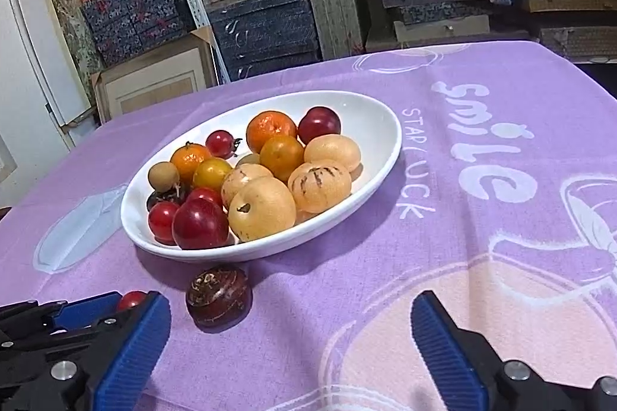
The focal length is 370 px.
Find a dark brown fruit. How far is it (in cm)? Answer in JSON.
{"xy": [221, 294], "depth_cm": 20.6}
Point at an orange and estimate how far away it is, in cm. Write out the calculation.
Position in the image: (264, 126)
Endpoints: (246, 138), (291, 119)
Size in pixels = √((291 − 246)² + (138 − 119)²) = 49 px
True size ≈ 4.5 cm
Distance from the camera = focal length × true size ÷ size in pixels = 370 × 4.5 ÷ 49 = 34.0 cm
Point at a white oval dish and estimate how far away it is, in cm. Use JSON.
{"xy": [366, 117], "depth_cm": 33.3}
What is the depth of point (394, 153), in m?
0.25
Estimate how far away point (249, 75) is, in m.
1.40
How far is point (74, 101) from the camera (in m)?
1.41
